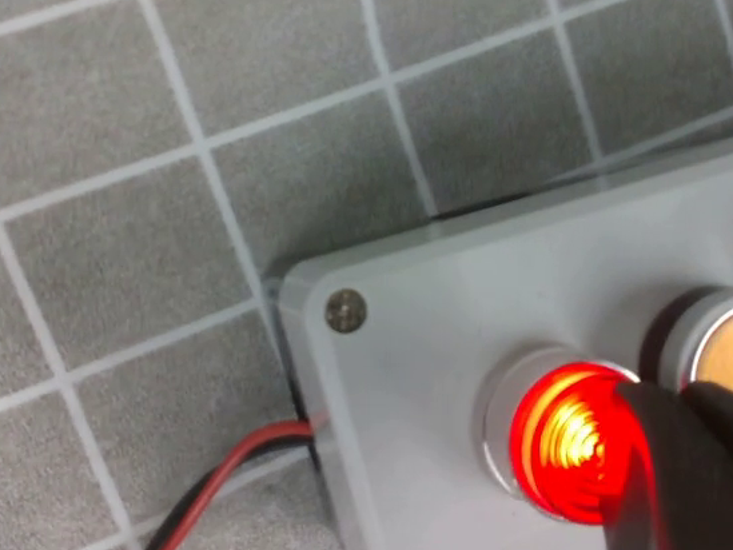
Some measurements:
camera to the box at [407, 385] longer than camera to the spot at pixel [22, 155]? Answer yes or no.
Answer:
no
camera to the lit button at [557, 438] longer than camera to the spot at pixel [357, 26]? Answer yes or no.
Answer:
no
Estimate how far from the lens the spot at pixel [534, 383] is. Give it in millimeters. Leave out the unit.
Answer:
125
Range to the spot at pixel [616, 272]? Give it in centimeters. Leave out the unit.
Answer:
14.0
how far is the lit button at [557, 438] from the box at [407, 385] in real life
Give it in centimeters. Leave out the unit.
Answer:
2.5
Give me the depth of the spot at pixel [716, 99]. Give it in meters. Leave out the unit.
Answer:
0.220
